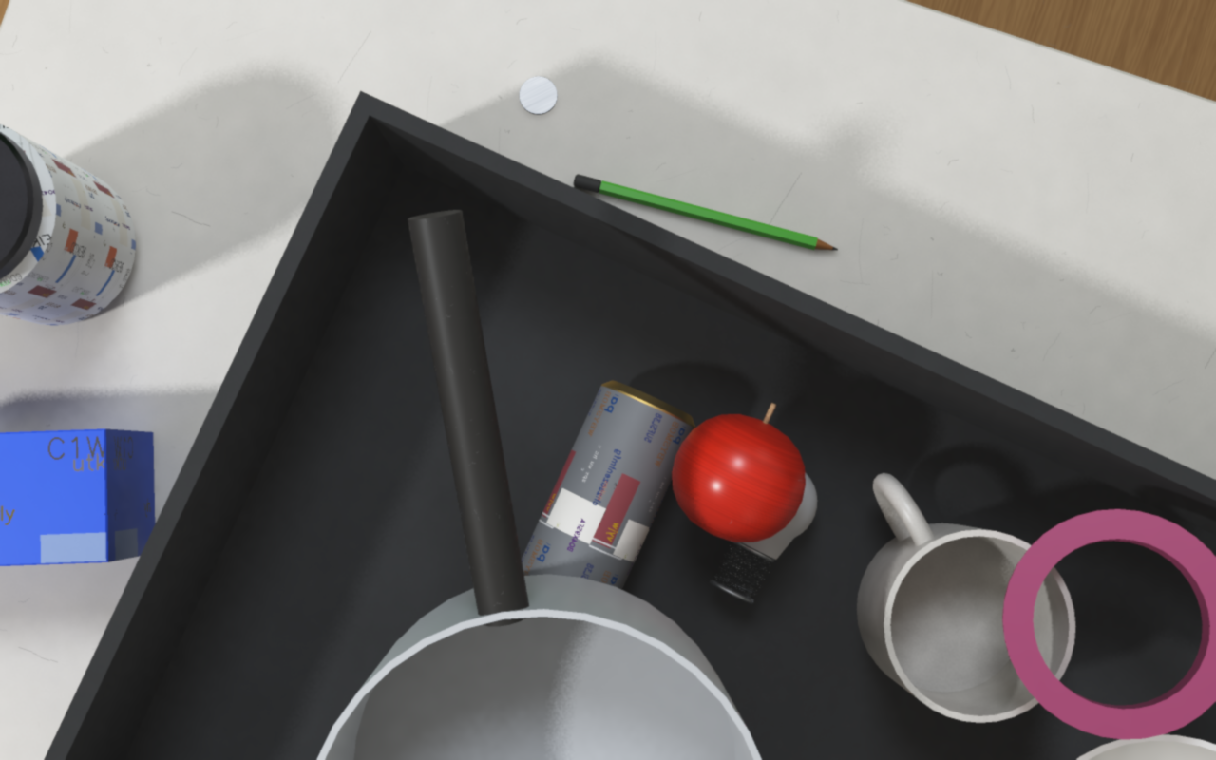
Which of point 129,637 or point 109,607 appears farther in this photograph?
point 109,607

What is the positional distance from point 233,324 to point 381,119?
0.175 meters

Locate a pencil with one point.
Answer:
(700, 213)

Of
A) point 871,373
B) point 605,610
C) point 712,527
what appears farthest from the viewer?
point 871,373

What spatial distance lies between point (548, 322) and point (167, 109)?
236 mm

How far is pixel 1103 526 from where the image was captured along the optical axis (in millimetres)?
693

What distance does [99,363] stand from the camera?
81.1 cm

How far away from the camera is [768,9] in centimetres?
82.1

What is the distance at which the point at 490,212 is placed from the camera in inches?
31.98

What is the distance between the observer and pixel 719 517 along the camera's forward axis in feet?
2.338

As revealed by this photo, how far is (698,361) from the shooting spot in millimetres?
808

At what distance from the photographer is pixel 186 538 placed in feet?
2.350

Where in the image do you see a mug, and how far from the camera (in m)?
(954, 613), 0.796 m

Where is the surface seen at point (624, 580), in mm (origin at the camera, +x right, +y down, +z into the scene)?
(8, 102, 769)

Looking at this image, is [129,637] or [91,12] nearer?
[129,637]

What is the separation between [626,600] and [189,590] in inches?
8.97

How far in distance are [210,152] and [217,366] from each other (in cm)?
11.5

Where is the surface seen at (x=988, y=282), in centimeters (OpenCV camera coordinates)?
(20.4, -5.2, 81.3)

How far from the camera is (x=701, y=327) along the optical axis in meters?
0.809
